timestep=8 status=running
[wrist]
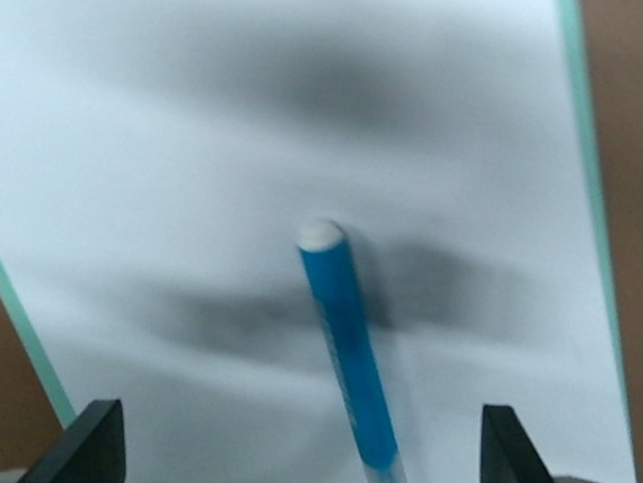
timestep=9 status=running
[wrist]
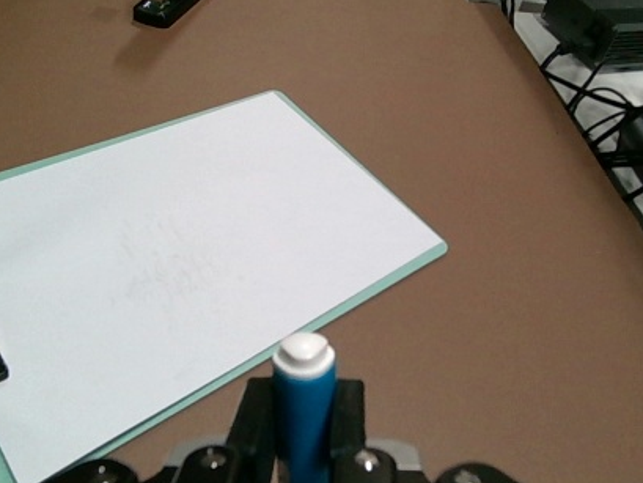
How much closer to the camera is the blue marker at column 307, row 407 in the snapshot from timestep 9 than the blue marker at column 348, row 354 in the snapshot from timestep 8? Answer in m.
0.075 m
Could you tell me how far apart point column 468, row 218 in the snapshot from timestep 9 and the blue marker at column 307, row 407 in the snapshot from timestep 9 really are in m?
0.346 m
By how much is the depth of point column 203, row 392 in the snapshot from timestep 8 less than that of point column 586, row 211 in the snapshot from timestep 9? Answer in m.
0.249 m
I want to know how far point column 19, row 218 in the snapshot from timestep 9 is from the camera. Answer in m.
0.403 m
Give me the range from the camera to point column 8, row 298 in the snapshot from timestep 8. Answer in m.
0.236 m
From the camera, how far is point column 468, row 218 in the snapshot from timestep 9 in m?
0.468 m
